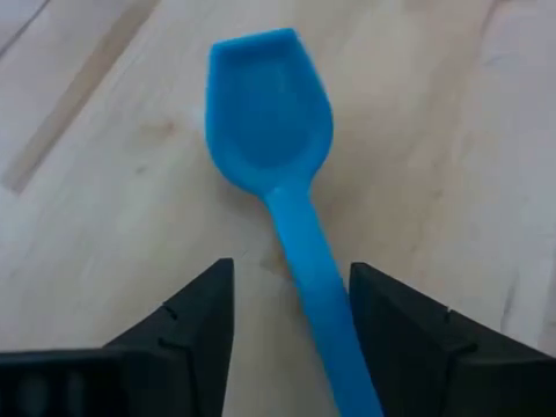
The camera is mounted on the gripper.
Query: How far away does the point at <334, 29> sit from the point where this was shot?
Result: Close to 16.3 centimetres.
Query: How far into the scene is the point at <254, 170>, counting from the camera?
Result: Close to 11.9 centimetres.
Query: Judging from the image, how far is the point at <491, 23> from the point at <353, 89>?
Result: About 7.3 centimetres, straight-line.
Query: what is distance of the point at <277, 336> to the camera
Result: About 11.9 centimetres from the camera.
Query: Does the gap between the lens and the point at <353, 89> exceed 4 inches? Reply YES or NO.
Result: YES
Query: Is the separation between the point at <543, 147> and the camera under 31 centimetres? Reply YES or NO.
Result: YES
